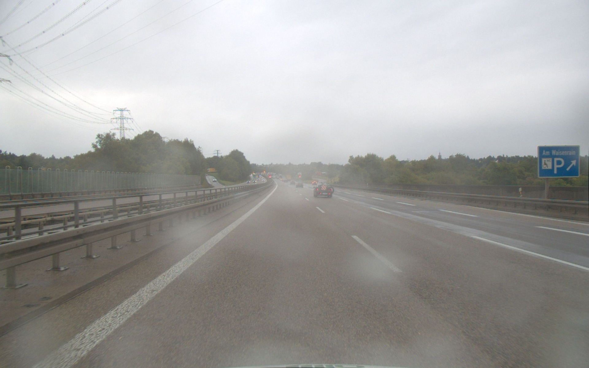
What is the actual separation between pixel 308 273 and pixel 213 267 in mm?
1892

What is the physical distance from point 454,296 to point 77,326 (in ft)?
16.0

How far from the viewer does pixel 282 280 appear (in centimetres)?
814

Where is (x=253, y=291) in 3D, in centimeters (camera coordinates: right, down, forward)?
(-68, 155, 731)

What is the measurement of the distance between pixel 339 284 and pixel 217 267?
2611 millimetres

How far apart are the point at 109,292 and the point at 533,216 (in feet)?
76.6

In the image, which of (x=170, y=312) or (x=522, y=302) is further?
(x=522, y=302)

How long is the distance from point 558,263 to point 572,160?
21.6 meters

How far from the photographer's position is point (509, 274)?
8.80 meters

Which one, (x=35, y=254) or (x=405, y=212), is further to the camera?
(x=405, y=212)

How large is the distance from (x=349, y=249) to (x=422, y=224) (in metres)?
8.32

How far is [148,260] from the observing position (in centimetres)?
998

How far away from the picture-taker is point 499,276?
8.56 meters

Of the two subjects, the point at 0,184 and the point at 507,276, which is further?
the point at 0,184

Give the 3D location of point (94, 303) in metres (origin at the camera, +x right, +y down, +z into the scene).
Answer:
(-2.69, 1.53, 6.50)

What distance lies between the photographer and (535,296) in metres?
7.09

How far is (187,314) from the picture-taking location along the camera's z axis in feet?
19.7

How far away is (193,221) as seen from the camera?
19.7 meters

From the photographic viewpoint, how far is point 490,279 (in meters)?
8.20

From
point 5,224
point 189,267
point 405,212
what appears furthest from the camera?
point 405,212

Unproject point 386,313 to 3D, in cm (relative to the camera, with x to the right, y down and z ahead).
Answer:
(106, 155, 606)

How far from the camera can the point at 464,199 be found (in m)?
42.9

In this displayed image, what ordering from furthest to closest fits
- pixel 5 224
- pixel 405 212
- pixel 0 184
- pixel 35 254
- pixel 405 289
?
1. pixel 0 184
2. pixel 405 212
3. pixel 5 224
4. pixel 405 289
5. pixel 35 254
